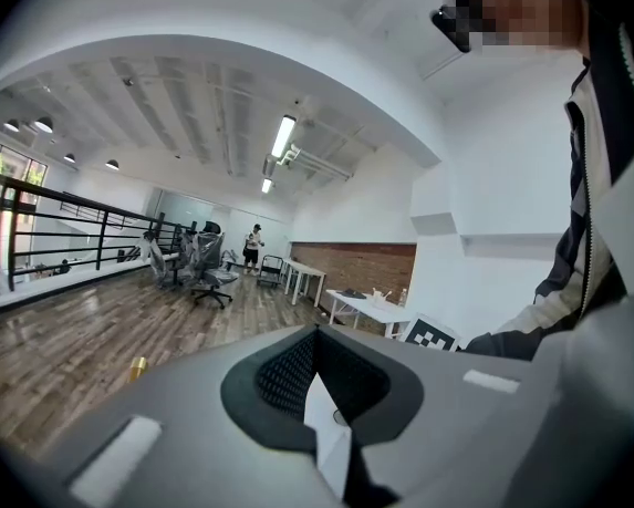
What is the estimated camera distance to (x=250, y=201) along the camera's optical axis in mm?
5280

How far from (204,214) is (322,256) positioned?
4.650 metres

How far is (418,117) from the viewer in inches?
41.28

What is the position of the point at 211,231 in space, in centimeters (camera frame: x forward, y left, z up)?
(241.1, 169.3, 34.3)

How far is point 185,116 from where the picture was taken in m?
2.546

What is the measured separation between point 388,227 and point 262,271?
3650mm

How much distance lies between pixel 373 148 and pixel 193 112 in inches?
158.12

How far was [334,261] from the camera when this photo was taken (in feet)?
10.837

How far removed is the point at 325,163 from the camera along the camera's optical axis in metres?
2.799

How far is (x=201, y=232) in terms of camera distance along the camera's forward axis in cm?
218.6

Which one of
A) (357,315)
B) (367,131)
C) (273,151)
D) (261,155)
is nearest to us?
(357,315)

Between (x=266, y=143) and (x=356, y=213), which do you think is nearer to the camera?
(x=356, y=213)

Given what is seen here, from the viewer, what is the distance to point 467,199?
1.102m

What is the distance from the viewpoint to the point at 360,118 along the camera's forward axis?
1019mm

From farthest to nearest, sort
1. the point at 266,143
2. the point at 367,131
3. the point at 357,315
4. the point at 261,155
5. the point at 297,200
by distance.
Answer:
the point at 297,200, the point at 261,155, the point at 266,143, the point at 367,131, the point at 357,315

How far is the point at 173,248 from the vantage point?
390.4 cm

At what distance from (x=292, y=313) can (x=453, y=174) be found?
115.06 inches

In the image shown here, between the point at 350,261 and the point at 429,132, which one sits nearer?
the point at 429,132

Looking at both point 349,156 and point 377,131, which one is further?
point 349,156

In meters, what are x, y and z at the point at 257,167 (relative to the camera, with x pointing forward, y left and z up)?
(4.702, 1.884, 2.712)

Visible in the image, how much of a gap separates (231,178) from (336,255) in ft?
14.986

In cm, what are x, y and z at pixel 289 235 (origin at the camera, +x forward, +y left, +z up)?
(576.0, 96.8, 65.7)

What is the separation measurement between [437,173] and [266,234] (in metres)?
5.145
